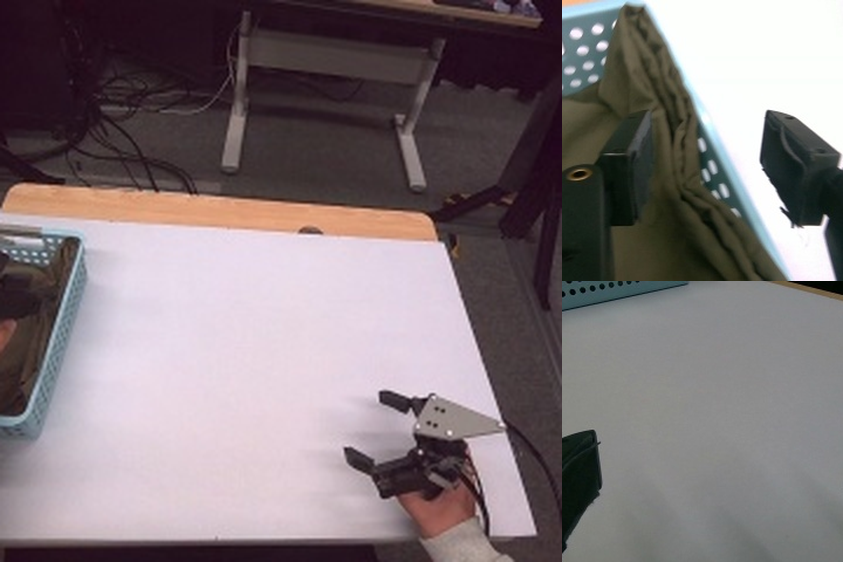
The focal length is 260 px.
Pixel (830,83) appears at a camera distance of 11.5 inches.
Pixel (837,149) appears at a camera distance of 10.1 inches.
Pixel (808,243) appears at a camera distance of 8.4 inches.
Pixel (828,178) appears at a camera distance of 3.1 inches.
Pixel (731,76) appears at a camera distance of 10.7 inches.
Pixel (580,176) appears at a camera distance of 2.9 inches.
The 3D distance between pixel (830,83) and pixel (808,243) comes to 7.0 inches.
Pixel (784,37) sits 12.2 inches from the camera.
